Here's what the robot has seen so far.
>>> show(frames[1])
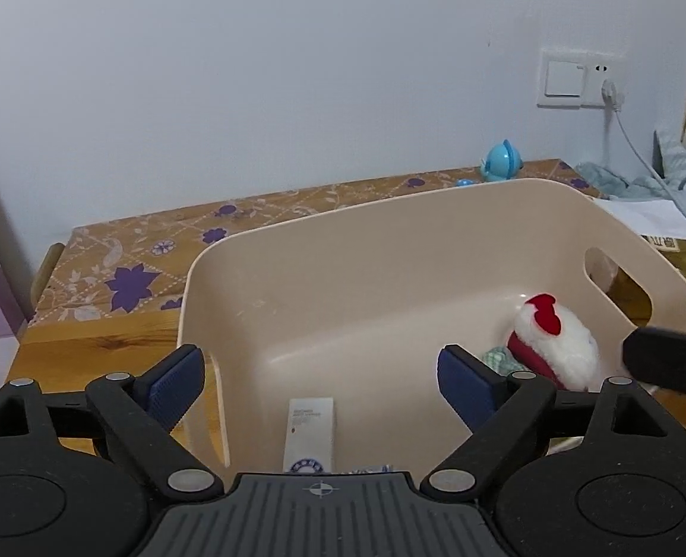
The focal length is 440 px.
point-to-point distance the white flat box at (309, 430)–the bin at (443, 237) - 17.6 cm
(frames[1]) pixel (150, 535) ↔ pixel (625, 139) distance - 83.3 cm
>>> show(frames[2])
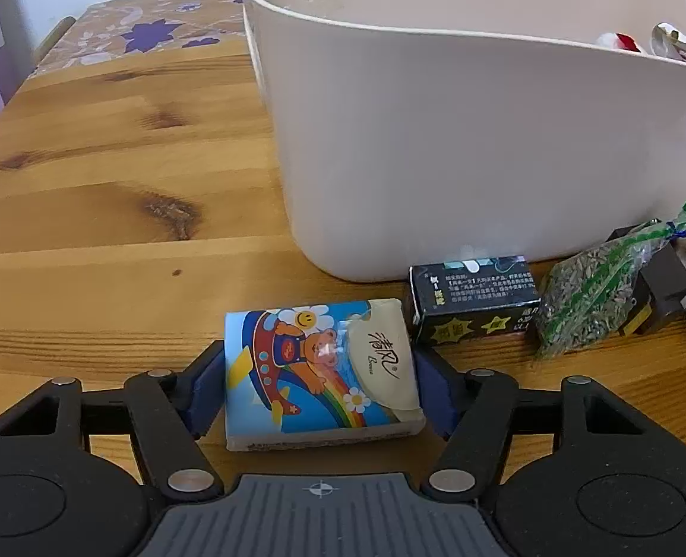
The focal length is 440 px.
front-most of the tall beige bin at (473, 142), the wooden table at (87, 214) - the tall beige bin
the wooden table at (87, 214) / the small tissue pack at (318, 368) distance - 16.4 cm
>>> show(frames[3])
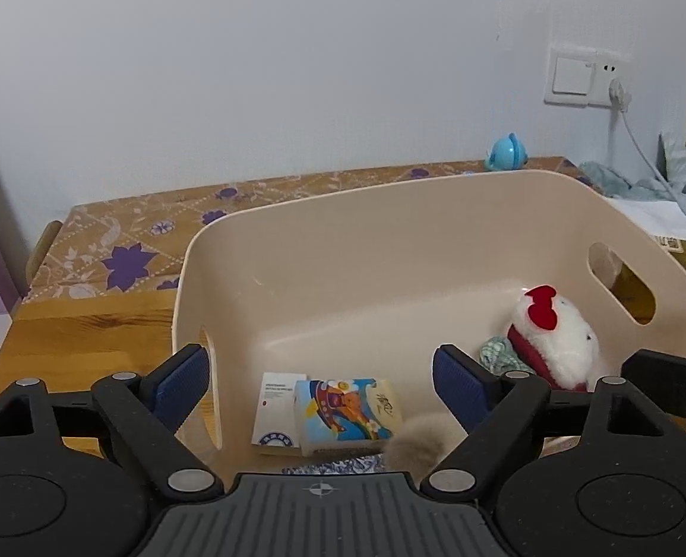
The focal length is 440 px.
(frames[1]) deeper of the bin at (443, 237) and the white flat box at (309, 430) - the bin
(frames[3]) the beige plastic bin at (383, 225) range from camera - 31.9 cm
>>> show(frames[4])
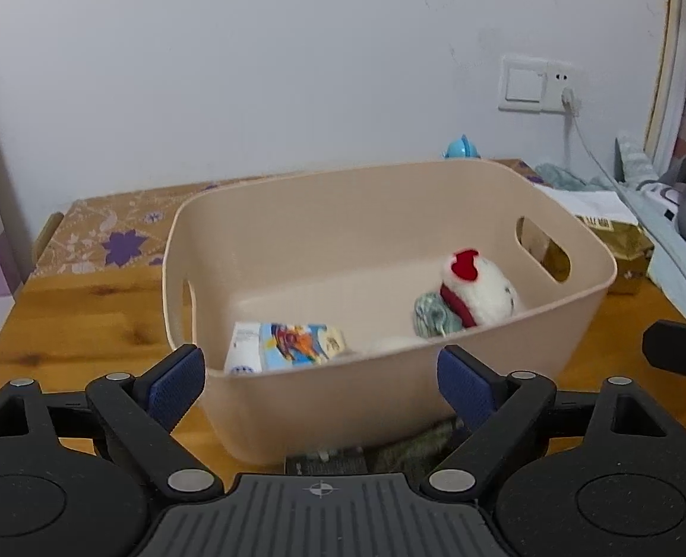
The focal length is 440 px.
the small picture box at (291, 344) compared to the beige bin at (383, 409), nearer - the beige bin
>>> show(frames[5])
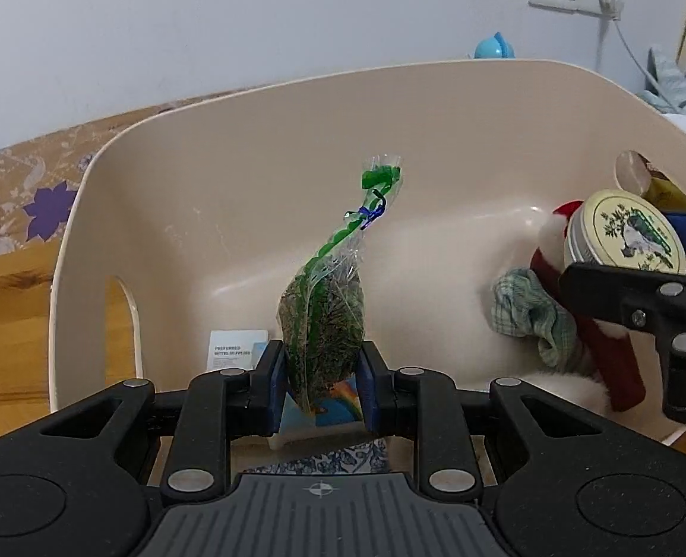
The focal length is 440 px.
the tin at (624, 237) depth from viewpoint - 13.9 cm
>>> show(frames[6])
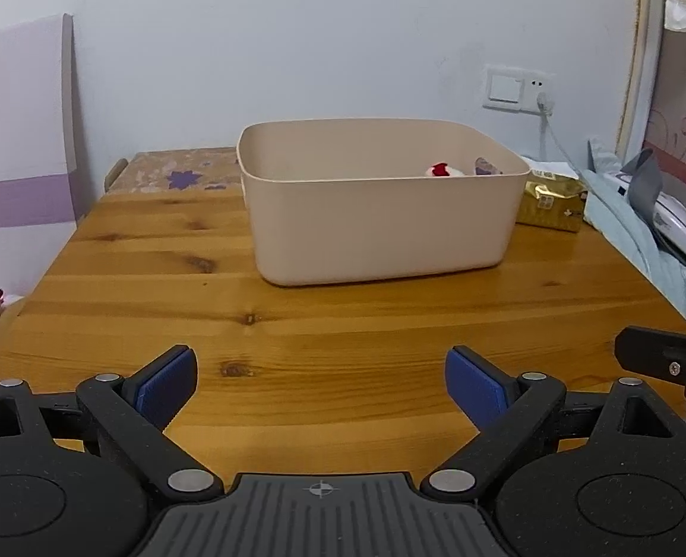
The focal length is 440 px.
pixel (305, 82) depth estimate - 74.4 cm
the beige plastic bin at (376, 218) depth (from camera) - 39.4 cm
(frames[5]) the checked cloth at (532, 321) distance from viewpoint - 21.2 cm
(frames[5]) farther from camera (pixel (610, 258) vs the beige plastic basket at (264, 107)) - the beige plastic basket at (264, 107)
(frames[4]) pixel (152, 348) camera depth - 36.9 cm
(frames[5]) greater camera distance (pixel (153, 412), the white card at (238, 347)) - the white card at (238, 347)
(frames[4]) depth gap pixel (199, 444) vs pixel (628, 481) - 24.1 cm
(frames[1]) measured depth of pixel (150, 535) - 5.0 cm
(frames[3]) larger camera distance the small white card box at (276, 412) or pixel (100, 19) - pixel (100, 19)
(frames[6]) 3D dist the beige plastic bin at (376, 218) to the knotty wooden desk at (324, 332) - 11.0 cm
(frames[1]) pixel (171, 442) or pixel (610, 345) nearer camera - pixel (171, 442)
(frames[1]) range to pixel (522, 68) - 53.1 cm
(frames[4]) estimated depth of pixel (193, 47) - 50.3 cm
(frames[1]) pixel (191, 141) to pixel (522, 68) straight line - 45.8 cm
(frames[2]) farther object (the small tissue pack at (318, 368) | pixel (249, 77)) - pixel (249, 77)
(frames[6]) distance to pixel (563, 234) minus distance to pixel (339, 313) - 15.1 cm
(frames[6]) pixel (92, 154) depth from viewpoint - 74.9 cm
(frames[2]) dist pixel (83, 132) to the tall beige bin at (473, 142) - 26.3 cm
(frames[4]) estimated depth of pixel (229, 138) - 59.3 cm
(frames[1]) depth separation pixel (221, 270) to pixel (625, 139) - 34.2 cm
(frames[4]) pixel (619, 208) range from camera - 44.4 cm
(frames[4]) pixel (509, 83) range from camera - 61.9 cm
